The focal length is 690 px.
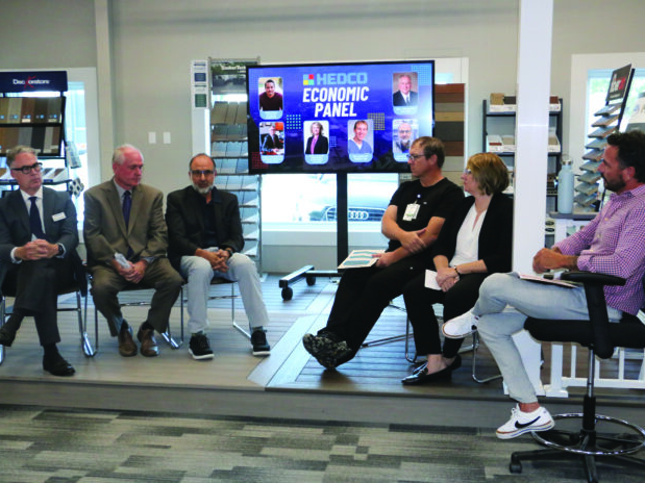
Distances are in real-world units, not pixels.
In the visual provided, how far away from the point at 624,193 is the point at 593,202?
311 centimetres

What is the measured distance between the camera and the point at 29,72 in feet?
22.8

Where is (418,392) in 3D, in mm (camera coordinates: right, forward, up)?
(446, 3209, -705)

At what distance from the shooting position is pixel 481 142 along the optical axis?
6716 mm

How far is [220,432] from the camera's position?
3151 mm

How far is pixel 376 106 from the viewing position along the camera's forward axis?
545cm

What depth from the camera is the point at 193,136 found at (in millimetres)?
7153

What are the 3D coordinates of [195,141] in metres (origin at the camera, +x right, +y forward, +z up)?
(-1.32, 7.14, 1.04)

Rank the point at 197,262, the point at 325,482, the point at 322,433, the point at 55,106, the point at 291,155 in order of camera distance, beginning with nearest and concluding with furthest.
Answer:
the point at 325,482
the point at 322,433
the point at 197,262
the point at 291,155
the point at 55,106

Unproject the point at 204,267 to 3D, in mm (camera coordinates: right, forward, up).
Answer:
(-674, 3940, -146)

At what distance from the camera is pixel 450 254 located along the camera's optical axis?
3.60 meters

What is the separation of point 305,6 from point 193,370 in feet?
14.7

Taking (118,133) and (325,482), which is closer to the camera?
(325,482)

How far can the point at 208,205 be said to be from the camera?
4291 mm

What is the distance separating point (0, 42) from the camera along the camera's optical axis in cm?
742

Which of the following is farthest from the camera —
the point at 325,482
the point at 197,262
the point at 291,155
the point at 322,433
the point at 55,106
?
the point at 55,106

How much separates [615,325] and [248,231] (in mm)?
4441

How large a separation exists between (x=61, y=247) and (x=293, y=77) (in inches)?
100

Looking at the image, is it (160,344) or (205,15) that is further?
(205,15)

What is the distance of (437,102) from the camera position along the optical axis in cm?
650

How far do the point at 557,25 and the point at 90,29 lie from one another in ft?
15.5

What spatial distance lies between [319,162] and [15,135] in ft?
10.9

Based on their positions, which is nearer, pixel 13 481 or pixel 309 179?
pixel 13 481
